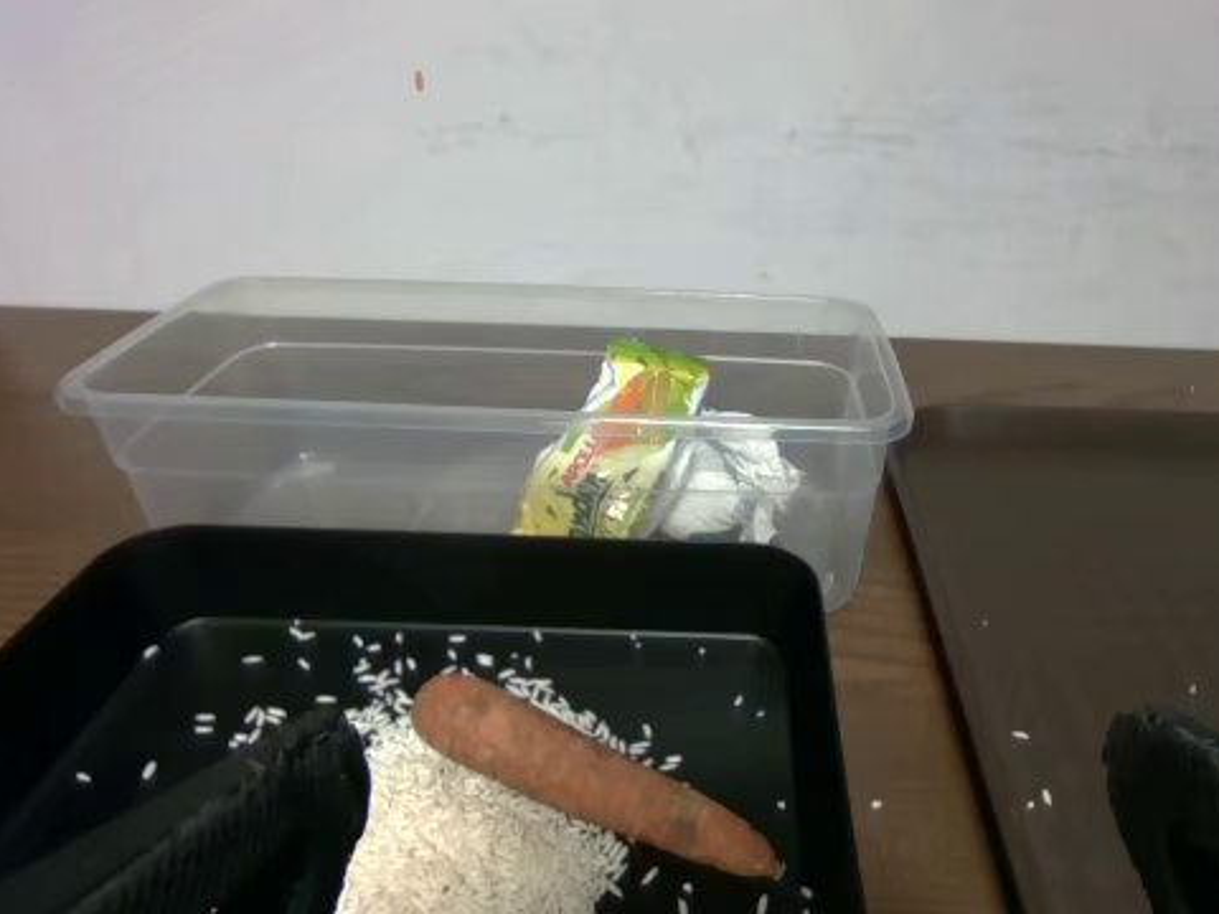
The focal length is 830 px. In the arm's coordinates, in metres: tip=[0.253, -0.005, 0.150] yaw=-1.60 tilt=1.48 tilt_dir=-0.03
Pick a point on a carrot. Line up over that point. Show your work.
Carrot: at (504, 737)
Where the gripper would land: below the picture
Offset right in the picture: about -0.063 m
Offset up in the picture: about 0.112 m
Picture right, in the arm's axes = (cos(yaw), sin(yaw)) = (cos(-1.60), sin(-1.60)) = (-0.029, -1.000)
Picture up, in the arm's axes = (-sin(yaw), cos(yaw)) = (1.000, -0.029)
Move = offset right * picture right + offset up * picture up = -0.063 * (-0.029, -1.000) + 0.112 * (1.000, -0.029) = (0.114, 0.060) m
New position = tip + move = (0.253, -0.005) + (0.114, 0.060) = (0.367, 0.055) m
Length of the move = sqrt(0.114^2 + 0.060^2) = 0.129 m
Lined up to begin with (within 0.02 m)? 0.129 >= 0.02, so no
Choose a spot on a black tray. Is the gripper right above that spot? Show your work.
Black tray: at (69, 709)
Where the gripper would land: below the picture
Offset right in the picture: about -0.219 m
Offset up in the picture: about 0.130 m
Picture right, in the arm's axes = (cos(yaw), sin(yaw)) = (cos(-1.60), sin(-1.60)) = (-0.029, -1.000)
Picture up, in the arm's axes = (-sin(yaw), cos(yaw)) = (1.000, -0.029)
Move = offset right * picture right + offset up * picture up = -0.219 * (-0.029, -1.000) + 0.130 * (1.000, -0.029) = (0.136, 0.215) m
New position = tip + move = (0.253, -0.005) + (0.136, 0.215) = (0.389, 0.210) m
Length of the move = sqrt(0.136^2 + 0.215^2) = 0.254 m
Lined up (within 0.02 m)? 0.254 >= 0.02, so no
